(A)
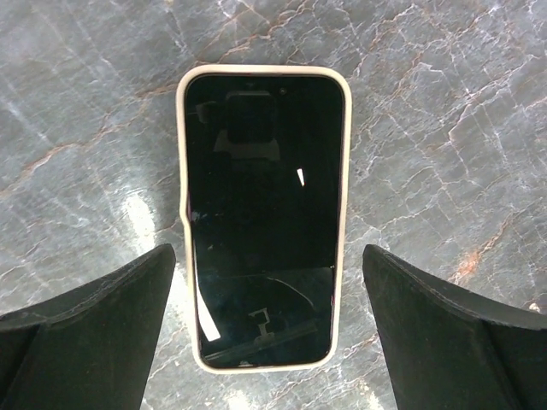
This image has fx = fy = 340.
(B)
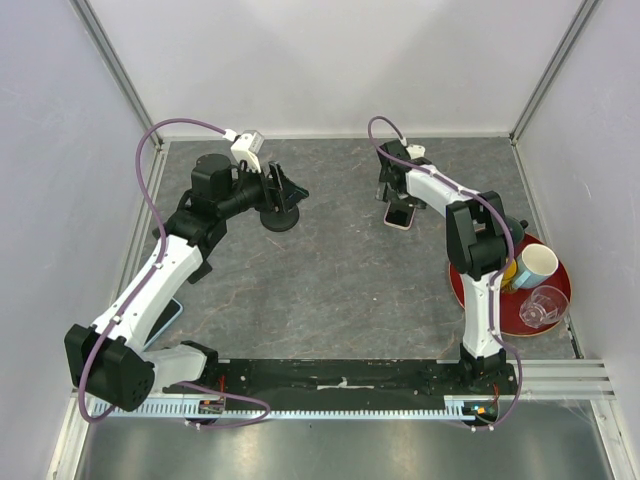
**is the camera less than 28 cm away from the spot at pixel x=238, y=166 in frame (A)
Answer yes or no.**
Yes

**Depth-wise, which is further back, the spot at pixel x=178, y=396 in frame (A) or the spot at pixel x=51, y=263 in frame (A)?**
spot at pixel x=178, y=396 in frame (A)

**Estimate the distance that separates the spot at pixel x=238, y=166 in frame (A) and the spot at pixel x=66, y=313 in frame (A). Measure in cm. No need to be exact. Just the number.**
9

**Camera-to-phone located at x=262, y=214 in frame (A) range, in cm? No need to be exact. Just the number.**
16

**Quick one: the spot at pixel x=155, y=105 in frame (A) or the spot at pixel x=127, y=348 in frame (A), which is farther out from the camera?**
spot at pixel x=155, y=105 in frame (A)

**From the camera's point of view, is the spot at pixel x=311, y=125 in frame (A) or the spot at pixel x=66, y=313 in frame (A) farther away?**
spot at pixel x=311, y=125 in frame (A)

